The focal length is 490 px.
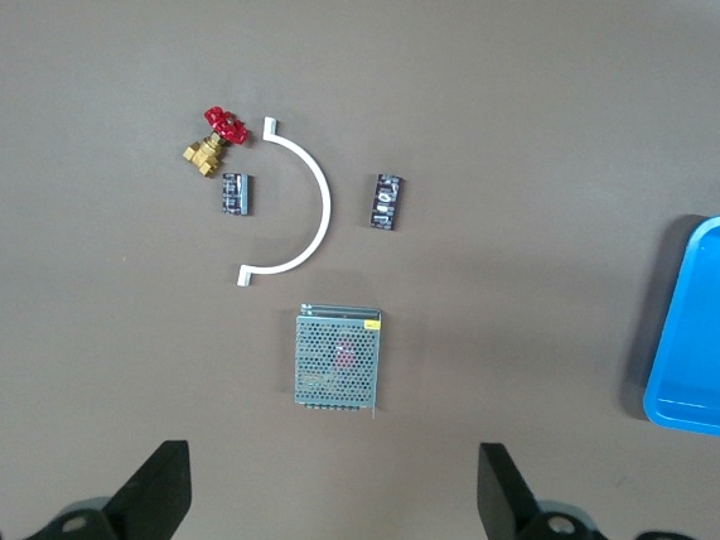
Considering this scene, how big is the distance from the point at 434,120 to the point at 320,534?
564 mm

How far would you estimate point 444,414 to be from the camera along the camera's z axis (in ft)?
2.063

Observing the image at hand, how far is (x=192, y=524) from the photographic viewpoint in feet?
2.182

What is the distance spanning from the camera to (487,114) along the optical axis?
570mm

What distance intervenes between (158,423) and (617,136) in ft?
2.219

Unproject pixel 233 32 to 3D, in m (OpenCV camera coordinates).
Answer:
(-0.144, -0.271, 0.563)

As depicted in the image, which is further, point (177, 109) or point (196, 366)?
point (196, 366)

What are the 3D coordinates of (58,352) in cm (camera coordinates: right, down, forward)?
(-39.0, 10.7, 63.0)

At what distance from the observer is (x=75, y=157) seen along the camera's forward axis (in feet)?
1.936

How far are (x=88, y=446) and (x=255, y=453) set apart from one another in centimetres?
22.5

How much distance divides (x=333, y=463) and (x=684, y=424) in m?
0.446

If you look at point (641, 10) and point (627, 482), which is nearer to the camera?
point (641, 10)

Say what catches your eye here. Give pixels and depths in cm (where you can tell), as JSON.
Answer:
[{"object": "red-handled brass valve", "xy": [216, 141], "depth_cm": 55.8}, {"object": "perforated metal power supply box", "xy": [337, 358], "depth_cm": 58.3}, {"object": "white half-ring", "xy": [325, 203]}]

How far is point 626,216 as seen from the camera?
0.584 meters

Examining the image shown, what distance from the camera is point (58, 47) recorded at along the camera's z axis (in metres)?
0.571

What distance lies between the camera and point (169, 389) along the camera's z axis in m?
0.633

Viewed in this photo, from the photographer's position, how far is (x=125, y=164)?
0.590 metres
